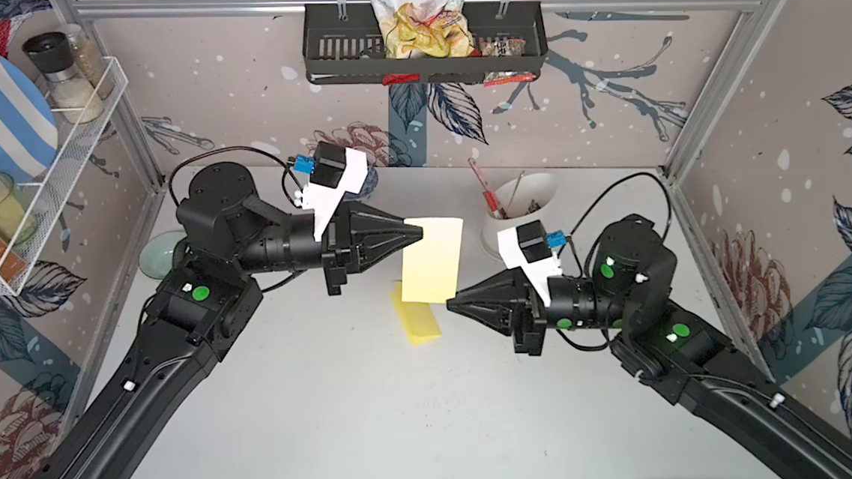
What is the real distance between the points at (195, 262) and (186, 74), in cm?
68.3
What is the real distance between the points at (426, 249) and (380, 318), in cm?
45.5
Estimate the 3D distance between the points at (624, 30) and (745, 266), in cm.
50.9
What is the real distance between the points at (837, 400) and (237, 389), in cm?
95.0
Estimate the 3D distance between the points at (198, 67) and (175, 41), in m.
0.07
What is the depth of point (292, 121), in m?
1.19
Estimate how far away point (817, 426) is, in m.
0.46
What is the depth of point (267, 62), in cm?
108.2
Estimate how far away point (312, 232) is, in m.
0.54
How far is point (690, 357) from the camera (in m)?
0.53
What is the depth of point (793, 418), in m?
0.47
